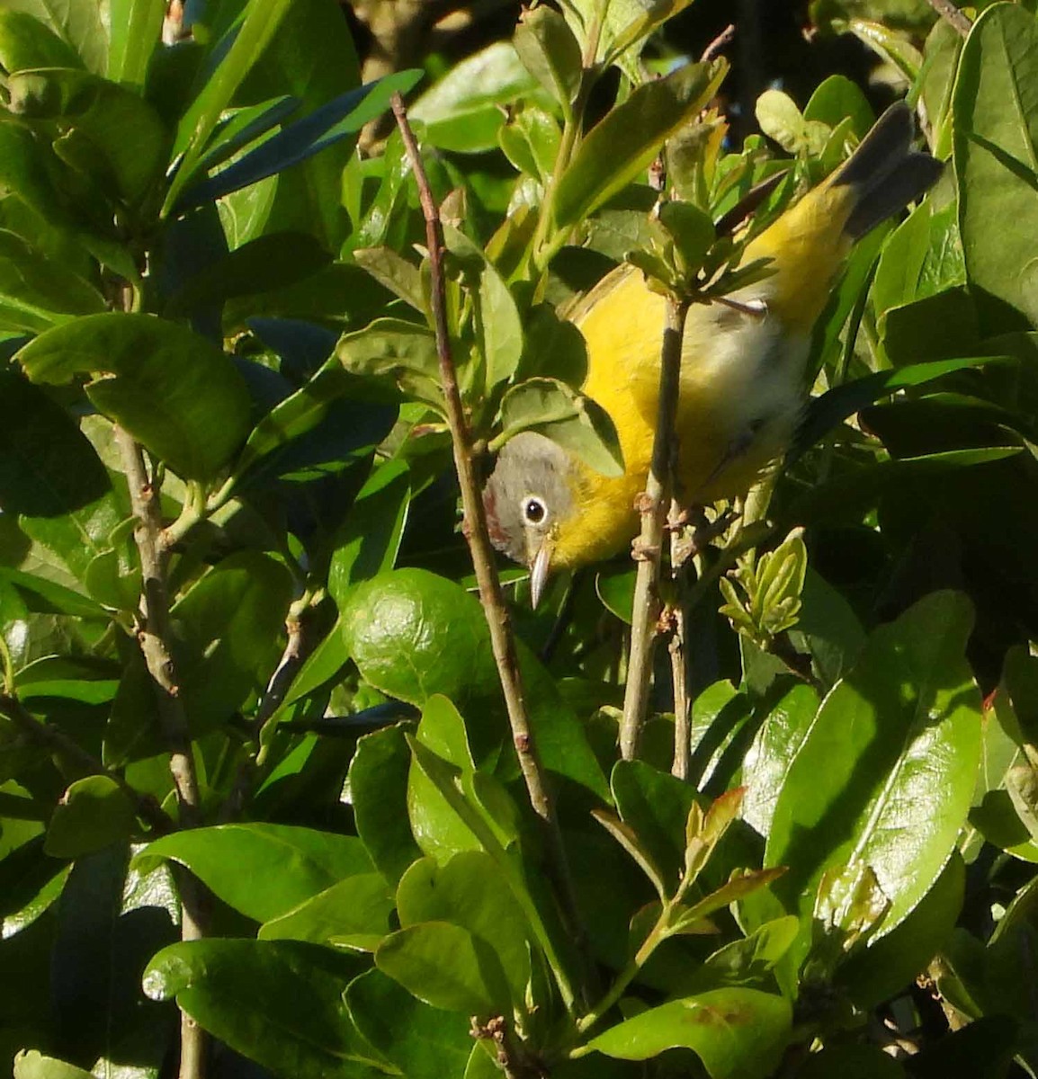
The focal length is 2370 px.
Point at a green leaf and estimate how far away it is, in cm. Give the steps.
Pixel: (885, 764)
Opposite edges: (807, 910), (956, 595)
Size in the image = √((956 - 807)² + (910 - 595)²) = 348 px
Actual size ≈ 6.0 cm
Distance from the camera = focal length · actual size / size in the image = 2370 · 6.0 / 348 = 40.9 cm
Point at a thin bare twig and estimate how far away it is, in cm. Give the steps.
Pixel: (482, 547)
Opposite edges: (398, 93), (579, 935)
Size in the image = √((579 - 398)² + (935 - 93)²) = 861 px
Actual size ≈ 14.0 cm
Distance from the camera = focal length · actual size / size in the image = 2370 · 14.0 / 861 = 38.5 cm
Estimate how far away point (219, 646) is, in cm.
44.8
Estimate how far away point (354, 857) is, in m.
0.411
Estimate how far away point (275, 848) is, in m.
0.407
